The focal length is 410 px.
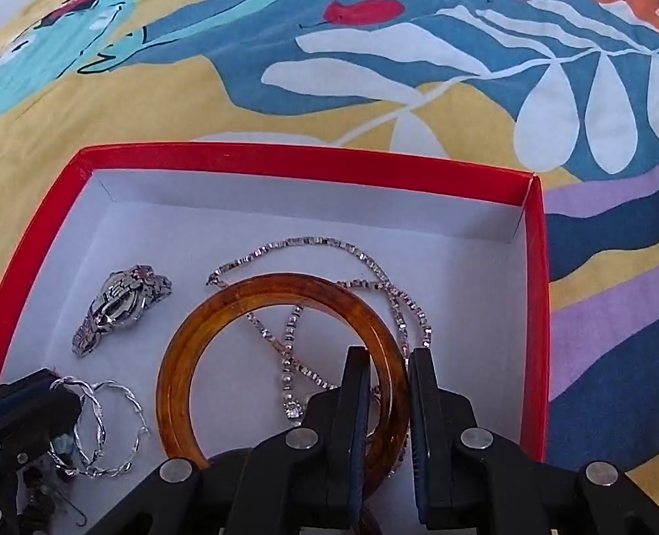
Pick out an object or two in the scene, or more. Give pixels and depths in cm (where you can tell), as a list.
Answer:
- silver chain [312, 244]
- white floor [481, 307]: 13.4 cm
- amber bangle [195, 353]

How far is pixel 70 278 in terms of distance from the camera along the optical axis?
173 millimetres

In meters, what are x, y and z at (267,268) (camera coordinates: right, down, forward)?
(-0.024, 0.001, 0.158)

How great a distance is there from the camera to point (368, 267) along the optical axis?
5.99 inches

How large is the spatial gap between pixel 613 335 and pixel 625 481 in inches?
3.24

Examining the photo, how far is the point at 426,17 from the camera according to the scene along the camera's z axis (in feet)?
0.749

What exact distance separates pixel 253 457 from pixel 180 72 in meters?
0.253

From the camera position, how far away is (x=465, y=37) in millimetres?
215

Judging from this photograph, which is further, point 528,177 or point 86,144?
point 86,144

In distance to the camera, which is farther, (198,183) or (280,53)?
(280,53)

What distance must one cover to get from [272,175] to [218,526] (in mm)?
121

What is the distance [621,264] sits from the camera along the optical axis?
0.134m

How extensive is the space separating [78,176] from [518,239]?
19.6 cm

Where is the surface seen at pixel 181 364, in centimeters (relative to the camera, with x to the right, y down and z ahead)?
(-4.8, 3.1, 12.2)

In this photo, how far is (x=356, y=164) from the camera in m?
0.138

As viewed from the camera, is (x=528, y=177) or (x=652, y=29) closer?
(x=528, y=177)

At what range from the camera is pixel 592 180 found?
0.157 meters

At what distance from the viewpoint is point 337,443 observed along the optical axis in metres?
0.080
